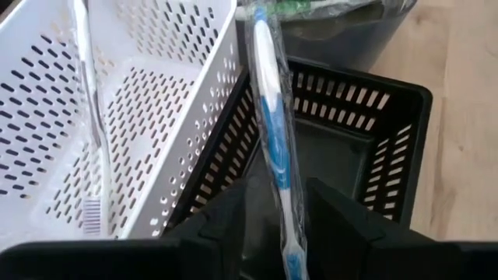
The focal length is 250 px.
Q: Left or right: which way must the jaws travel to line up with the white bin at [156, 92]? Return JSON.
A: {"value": "left"}
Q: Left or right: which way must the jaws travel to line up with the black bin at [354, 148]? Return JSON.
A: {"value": "right"}
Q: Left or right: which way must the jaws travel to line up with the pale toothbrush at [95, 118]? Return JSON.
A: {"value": "left"}
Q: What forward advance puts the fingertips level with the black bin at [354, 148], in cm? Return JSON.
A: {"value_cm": 7.9}
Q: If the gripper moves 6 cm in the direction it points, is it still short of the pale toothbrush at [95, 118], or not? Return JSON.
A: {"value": true}
